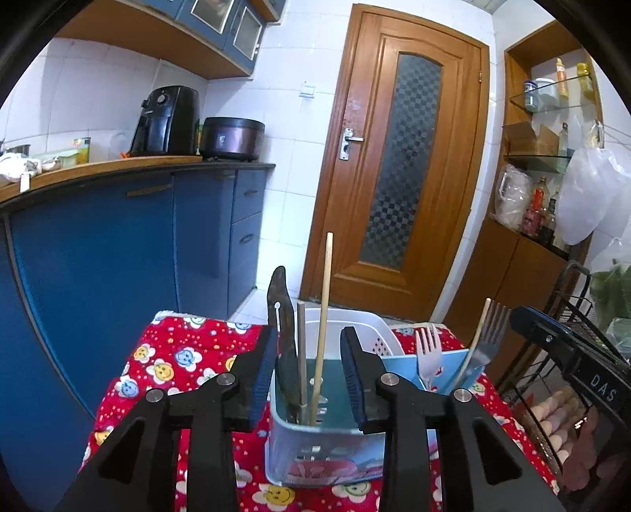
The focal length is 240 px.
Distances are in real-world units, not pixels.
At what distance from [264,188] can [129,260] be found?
3.154 ft

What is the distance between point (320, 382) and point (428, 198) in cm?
129.5

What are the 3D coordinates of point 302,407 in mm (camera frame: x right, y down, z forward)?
(-6, 97, 152)

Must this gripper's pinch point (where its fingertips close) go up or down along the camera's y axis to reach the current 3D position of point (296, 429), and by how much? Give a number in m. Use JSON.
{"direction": "down", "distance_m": 0.052}

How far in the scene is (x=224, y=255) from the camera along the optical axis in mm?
1003

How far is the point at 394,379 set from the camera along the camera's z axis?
7.7 centimetres

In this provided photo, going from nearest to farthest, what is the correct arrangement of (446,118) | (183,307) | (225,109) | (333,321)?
(333,321) < (183,307) < (446,118) < (225,109)

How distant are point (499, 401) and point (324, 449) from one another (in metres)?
0.360

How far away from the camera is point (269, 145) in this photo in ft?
3.976

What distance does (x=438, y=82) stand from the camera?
90.5 cm

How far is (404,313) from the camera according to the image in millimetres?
1464

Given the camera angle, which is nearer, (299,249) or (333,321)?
(333,321)

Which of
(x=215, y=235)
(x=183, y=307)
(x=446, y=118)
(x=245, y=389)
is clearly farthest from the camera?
(x=446, y=118)

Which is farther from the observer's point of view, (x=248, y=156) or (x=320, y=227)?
(x=320, y=227)

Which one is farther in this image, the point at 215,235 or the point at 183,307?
the point at 215,235

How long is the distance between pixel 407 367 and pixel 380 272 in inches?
49.51

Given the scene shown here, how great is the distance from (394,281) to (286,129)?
1.068 metres

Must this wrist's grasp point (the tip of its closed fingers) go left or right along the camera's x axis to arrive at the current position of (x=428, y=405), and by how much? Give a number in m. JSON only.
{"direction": "right", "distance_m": 0.039}

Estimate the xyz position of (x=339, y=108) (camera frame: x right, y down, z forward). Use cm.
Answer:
(15.3, -84.7, 106.8)

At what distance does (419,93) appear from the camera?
96.1 cm

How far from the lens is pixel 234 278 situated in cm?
117.7

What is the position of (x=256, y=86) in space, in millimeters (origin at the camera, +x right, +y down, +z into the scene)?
(-309, -1044, 1070)

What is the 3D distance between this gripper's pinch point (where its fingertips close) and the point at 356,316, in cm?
21.2

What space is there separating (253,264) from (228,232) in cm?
45.3

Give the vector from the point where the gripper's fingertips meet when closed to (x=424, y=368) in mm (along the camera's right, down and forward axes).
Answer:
(98, 50, 51)

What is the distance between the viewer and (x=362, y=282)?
142.7cm

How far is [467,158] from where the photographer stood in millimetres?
1039
